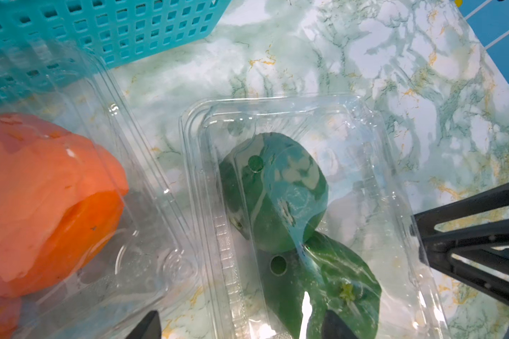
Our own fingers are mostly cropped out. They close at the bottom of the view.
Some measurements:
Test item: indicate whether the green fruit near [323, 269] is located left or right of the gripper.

right

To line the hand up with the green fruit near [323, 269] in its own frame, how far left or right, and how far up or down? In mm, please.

right by 54 millimeters, down by 22 millimeters

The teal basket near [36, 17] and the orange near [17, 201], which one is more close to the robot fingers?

the orange

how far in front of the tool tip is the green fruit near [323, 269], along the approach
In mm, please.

roughly 49 millimeters

